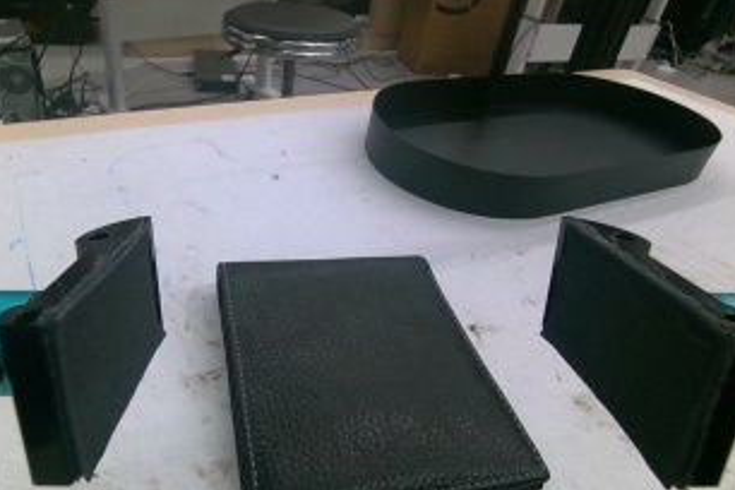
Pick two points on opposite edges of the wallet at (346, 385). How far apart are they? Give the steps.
Actual size ≈ 9.7 cm
Edge pixels: (230, 400), (485, 369)
Apparent size = √((485 − 230)² + (400 − 369)²) = 257 px
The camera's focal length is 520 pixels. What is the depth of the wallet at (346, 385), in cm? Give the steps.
Depth = focal length × actual size / apparent size = 520 × 9.7 / 257 = 19.6 cm
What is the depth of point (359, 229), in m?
0.292
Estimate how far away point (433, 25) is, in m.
2.437
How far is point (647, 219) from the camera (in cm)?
33.4
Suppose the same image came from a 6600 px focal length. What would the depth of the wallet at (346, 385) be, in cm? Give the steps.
Depth = focal length × actual size / apparent size = 6600 × 9.7 / 257 = 249.1 cm
